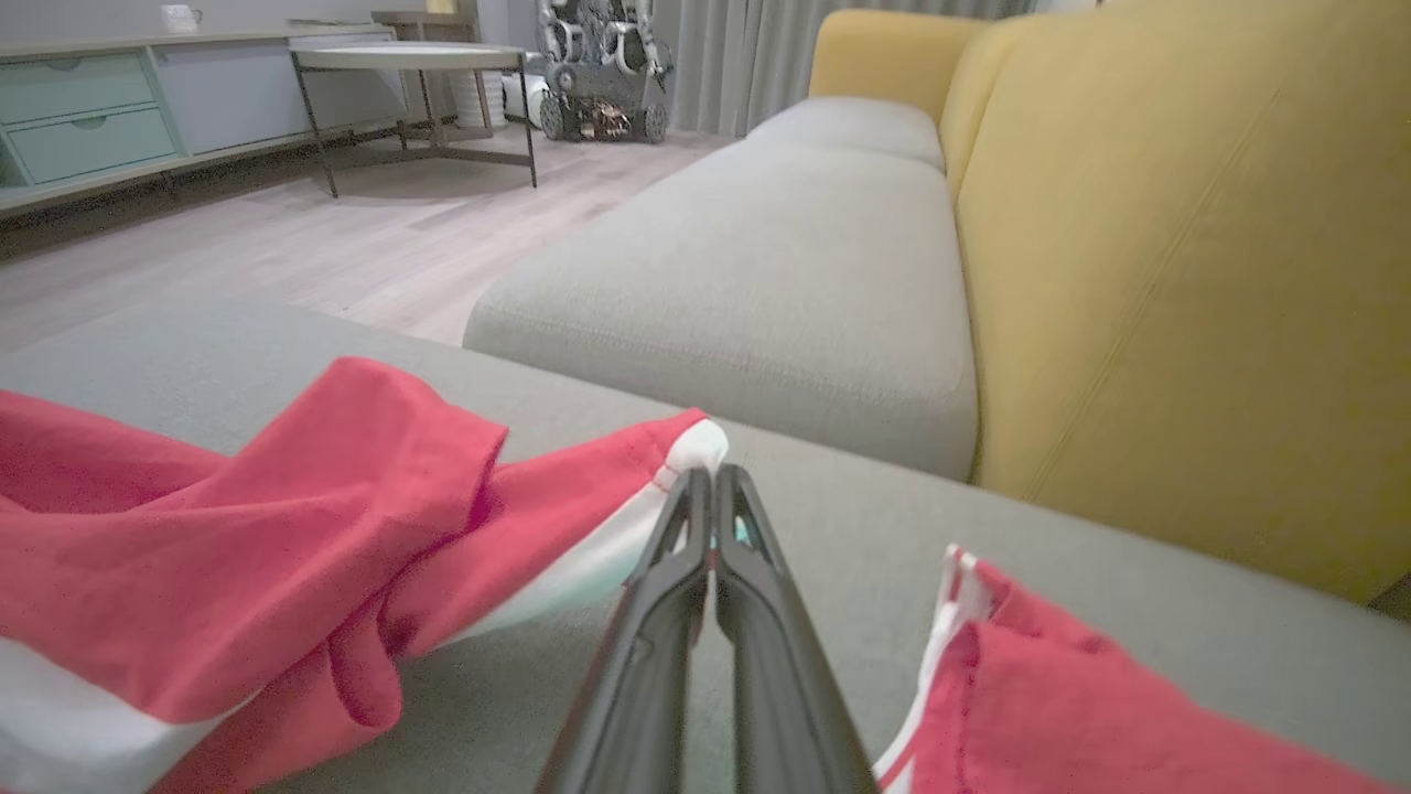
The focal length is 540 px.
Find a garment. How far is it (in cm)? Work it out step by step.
Position in the image: (227, 582)
Endpoints: (355, 359), (365, 740)
Size in the image = √((365 − 355)² + (740 − 359)²) = 381 px
Actual size ≈ 10.6 cm
Depth = focal length × actual size ÷ size in the image = 540 × 10.6 ÷ 381 = 15.0 cm
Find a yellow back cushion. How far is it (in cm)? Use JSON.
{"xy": [1183, 205], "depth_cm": 32.0}
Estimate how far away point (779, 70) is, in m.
3.068
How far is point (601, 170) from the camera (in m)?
2.462
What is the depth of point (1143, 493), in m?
0.399
